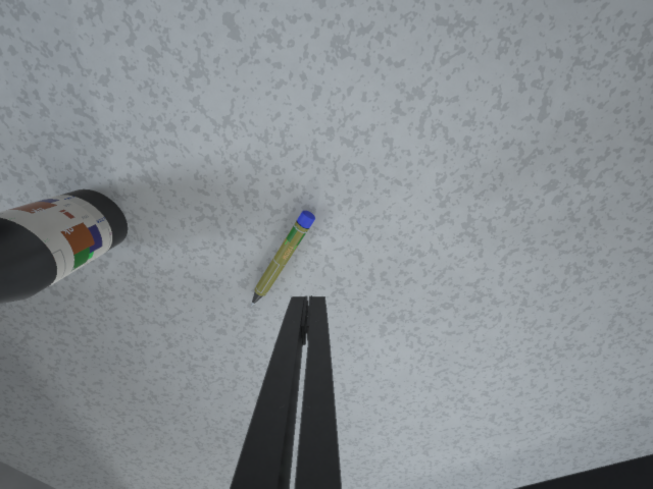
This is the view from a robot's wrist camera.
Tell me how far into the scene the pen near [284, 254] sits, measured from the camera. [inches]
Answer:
Around 7.3 inches
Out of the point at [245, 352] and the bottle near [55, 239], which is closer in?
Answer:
The bottle near [55, 239]
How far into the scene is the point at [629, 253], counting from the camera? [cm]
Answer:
Around 19.1 centimetres
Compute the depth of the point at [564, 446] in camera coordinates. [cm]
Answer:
Around 29.4 centimetres
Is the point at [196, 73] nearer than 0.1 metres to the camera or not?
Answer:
No
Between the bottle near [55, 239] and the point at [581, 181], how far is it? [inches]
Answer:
Around 12.1 inches
